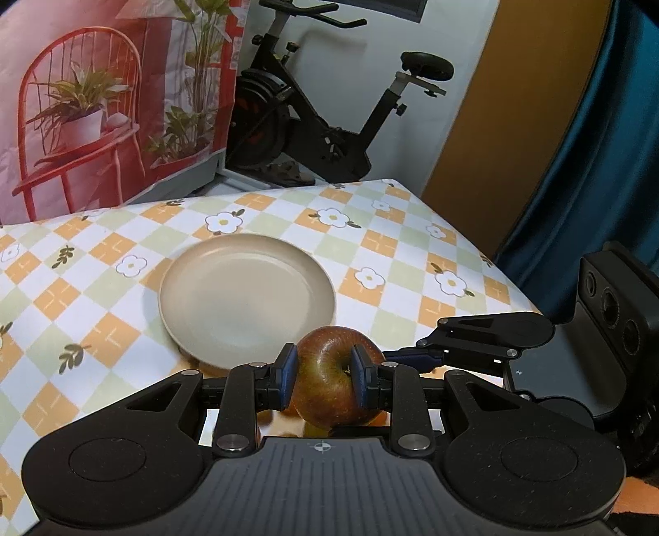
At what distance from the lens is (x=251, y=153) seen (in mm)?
1360

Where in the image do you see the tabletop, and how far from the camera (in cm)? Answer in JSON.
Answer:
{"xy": [391, 256], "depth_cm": 46.9}

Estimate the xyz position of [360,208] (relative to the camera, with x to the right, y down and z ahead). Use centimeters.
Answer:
(6.9, -13.0, 55.6)

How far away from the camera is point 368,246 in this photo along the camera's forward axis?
47.4cm

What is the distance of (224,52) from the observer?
89.6cm

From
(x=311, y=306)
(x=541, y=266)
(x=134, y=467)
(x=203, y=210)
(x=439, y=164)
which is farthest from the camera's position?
(x=439, y=164)

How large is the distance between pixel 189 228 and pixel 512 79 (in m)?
0.860

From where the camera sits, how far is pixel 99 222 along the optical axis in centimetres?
38.2

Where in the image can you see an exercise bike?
[313,124]

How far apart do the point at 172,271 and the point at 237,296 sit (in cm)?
8.1

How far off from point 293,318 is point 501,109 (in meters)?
0.796

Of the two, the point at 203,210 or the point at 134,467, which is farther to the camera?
the point at 203,210

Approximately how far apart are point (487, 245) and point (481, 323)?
85.1cm

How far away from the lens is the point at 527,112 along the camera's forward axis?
0.620 metres

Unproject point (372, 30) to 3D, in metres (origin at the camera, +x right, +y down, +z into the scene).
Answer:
(0.223, -1.134, 1.054)

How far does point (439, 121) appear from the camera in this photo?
1.236 metres

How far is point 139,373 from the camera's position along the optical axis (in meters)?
0.252

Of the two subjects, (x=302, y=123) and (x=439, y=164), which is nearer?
(x=439, y=164)

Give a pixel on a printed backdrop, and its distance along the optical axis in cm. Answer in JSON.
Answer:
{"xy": [103, 103], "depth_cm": 57.6}

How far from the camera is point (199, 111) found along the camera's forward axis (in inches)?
38.50

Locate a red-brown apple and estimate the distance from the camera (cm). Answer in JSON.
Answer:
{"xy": [336, 377], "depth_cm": 15.5}
